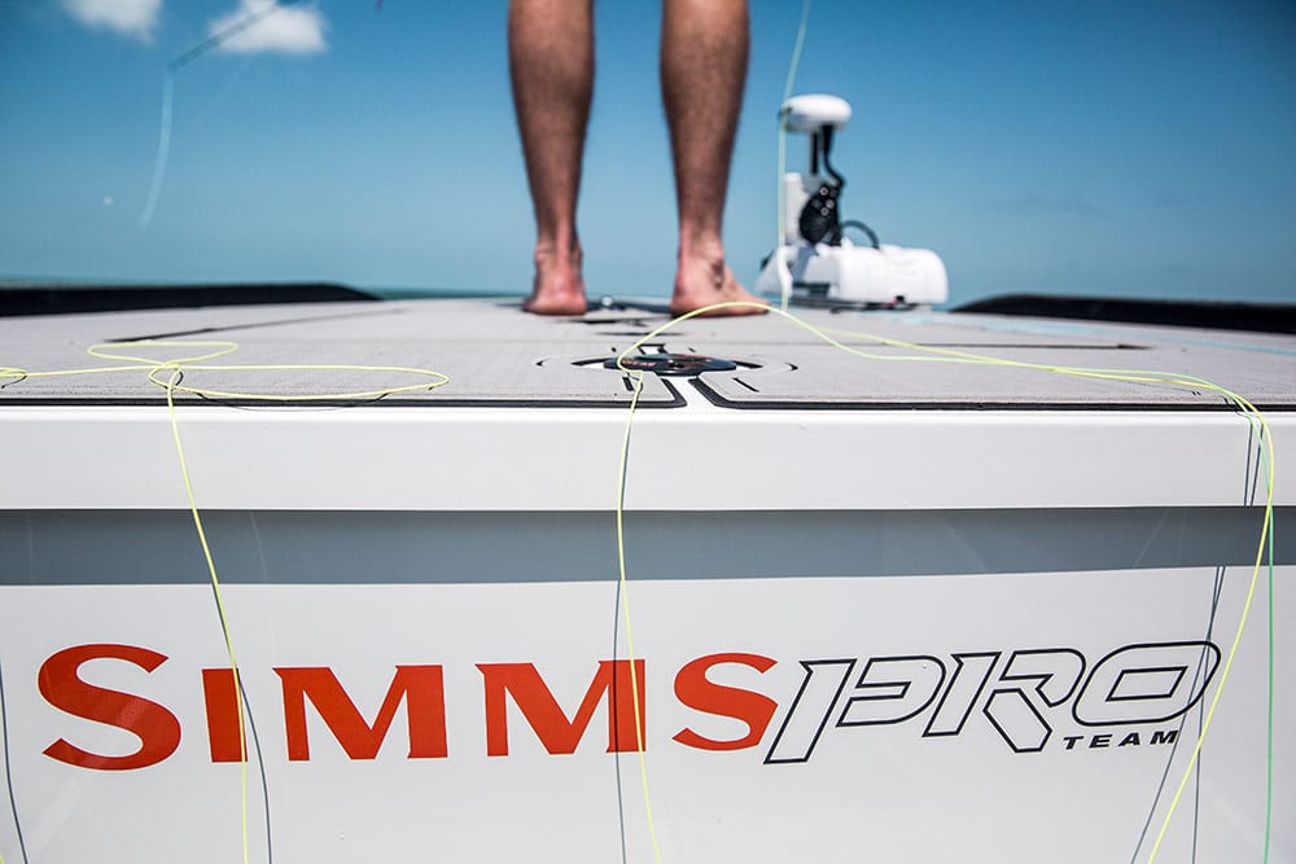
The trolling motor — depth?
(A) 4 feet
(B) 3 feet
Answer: (A) 4 feet
